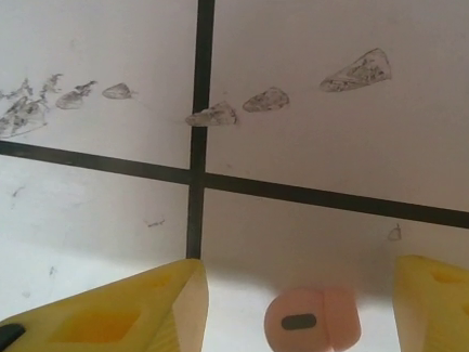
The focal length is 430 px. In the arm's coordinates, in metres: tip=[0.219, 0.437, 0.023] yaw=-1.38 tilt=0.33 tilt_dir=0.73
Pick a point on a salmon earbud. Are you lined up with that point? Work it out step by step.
Salmon earbud: at (312, 323)
Where the gripper would land: (306, 256)
Gap right in the picture ≈ 0.003 m
Gap up in the picture ≈ -0.011 m
Picture right, in the arm's axes = (cos(yaw), sin(yaw)) = (cos(-1.38), sin(-1.38)) = (0.190, -0.982)
Picture up, in the arm's axes = (-sin(yaw), cos(yaw)) = (0.982, 0.190)
Move = gap right · picture right + gap up · picture up = 0.003 · (0.190, -0.982) + (-0.011) · (0.982, 0.190) = (-0.010, -0.005) m
Goal = tip + move = (0.219, 0.437) + (-0.010, -0.005) = (0.209, 0.432) m
Distance to move = √((-0.010)² + (-0.005)²) = 0.011 m
Lined up (within 0.02 m)? 0.011 < 0.02, so yes
